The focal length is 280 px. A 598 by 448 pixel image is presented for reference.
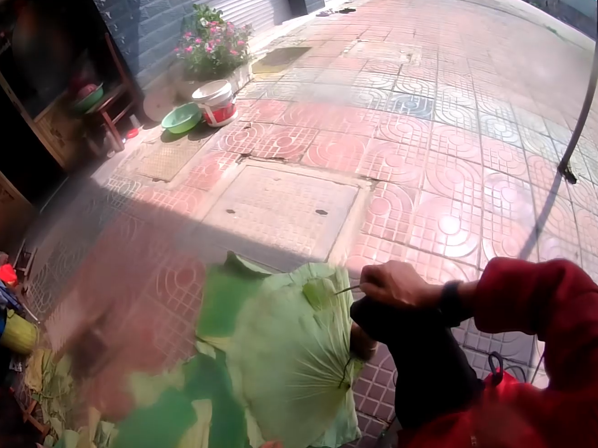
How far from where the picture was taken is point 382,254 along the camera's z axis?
1.059 metres

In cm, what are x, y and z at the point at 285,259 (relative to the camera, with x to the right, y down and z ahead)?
(-5.4, 14.2, 110.6)

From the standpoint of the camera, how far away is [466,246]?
1.044m

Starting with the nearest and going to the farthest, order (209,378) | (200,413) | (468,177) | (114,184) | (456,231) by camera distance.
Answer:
(200,413), (209,378), (456,231), (468,177), (114,184)

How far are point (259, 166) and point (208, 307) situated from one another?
83.7 cm

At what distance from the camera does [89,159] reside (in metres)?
1.999

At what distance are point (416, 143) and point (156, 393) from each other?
5.798 ft

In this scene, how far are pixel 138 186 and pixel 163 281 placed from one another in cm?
89.5

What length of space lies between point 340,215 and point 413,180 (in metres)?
0.433

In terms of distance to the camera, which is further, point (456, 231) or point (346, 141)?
point (346, 141)

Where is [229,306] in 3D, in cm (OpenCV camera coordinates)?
(-25.9, 31.4, 99.6)

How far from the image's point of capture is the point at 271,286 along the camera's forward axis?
100.5cm

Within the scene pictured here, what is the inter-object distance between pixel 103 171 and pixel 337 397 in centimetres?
242.1

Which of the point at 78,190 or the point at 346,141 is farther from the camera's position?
the point at 78,190

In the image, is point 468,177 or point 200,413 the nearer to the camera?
point 200,413

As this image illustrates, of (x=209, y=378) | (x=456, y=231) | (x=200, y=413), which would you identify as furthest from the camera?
(x=456, y=231)

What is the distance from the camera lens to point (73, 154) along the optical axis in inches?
78.54

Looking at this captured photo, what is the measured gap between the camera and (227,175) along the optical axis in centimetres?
154.9

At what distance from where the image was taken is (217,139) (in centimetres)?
182.2

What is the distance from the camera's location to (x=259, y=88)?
7.614ft

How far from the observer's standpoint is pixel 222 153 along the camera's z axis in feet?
5.556

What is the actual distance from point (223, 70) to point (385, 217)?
1854mm

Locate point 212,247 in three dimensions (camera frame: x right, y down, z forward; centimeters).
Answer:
(-39.0, 10.5, 122.0)
